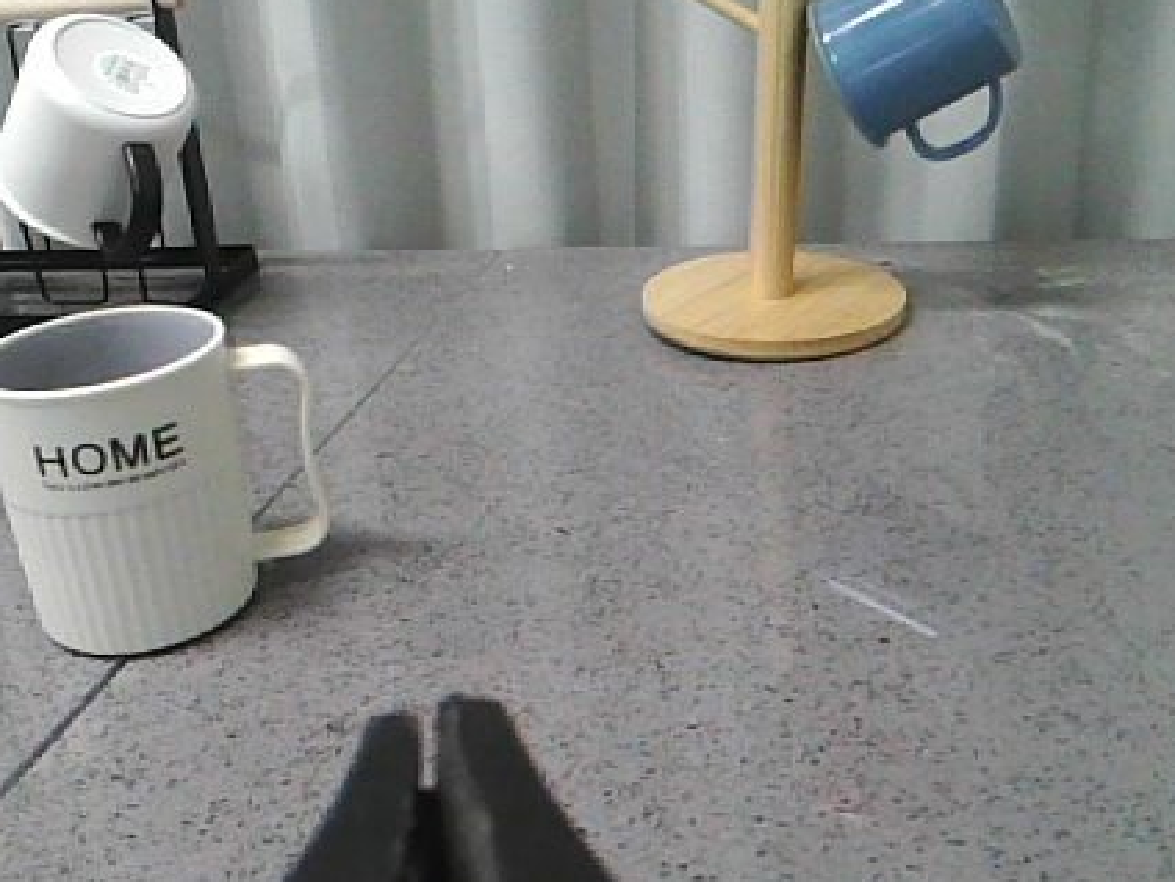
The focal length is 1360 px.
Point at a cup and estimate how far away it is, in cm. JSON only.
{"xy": [103, 409], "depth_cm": 41.0}
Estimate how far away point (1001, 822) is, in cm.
34.1
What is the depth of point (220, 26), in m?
0.86
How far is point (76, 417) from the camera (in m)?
0.41
